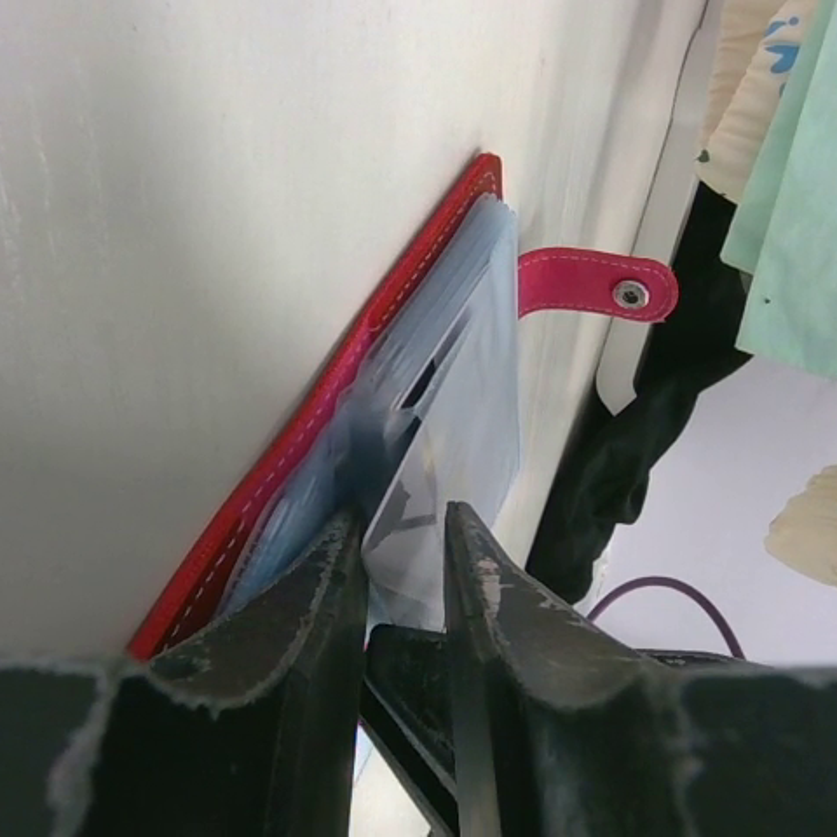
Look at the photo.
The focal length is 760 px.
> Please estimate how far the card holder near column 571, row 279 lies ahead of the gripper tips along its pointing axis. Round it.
Estimated 0.07 m.
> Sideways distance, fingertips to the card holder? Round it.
Around 0.04 m to the right.
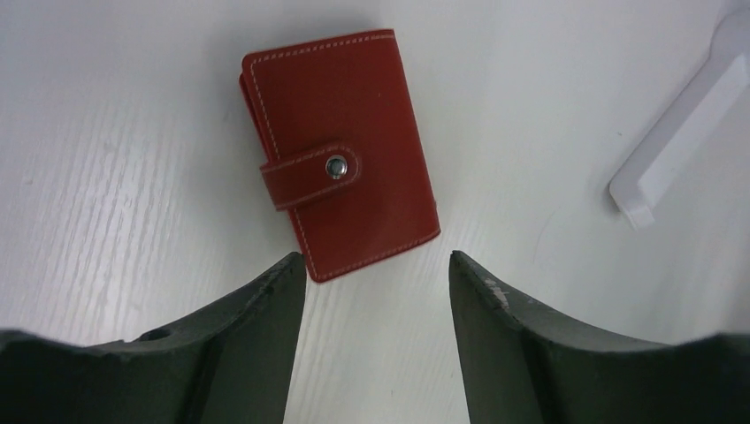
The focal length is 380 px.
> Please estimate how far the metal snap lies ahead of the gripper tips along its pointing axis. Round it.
Estimated 0.04 m.
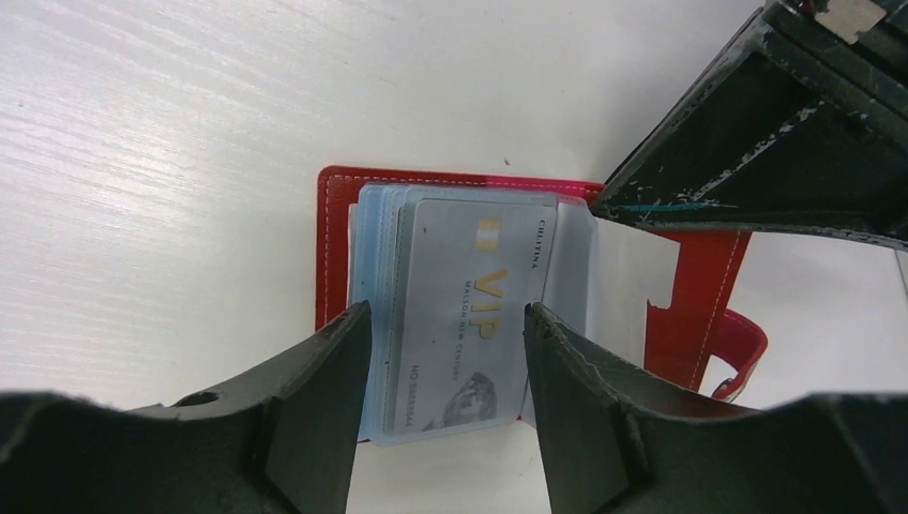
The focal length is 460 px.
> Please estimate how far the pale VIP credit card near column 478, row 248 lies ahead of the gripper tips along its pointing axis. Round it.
Estimated 0.02 m.
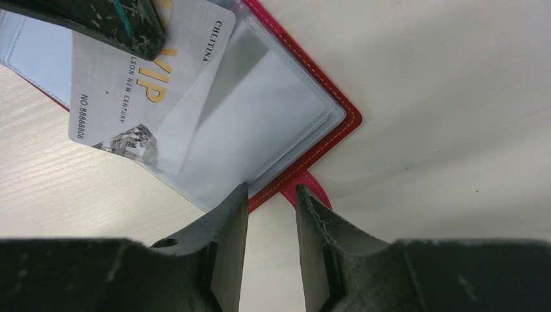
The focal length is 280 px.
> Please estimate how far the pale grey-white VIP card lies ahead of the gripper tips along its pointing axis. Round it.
Estimated 0.02 m.
